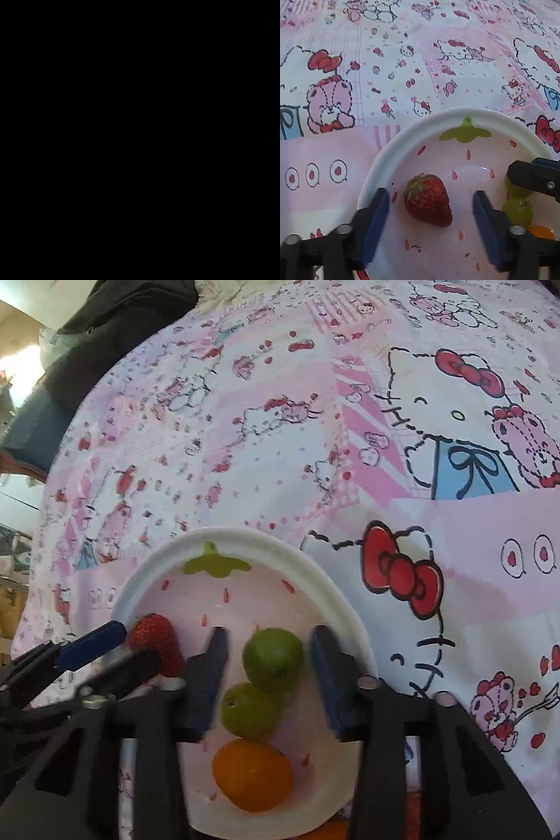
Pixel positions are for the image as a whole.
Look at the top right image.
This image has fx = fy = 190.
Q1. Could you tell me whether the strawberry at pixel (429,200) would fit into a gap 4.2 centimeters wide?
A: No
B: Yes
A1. B

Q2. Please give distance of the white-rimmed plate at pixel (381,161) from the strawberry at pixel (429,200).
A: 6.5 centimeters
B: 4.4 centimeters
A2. B

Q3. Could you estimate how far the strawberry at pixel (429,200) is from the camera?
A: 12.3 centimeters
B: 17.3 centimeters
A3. A

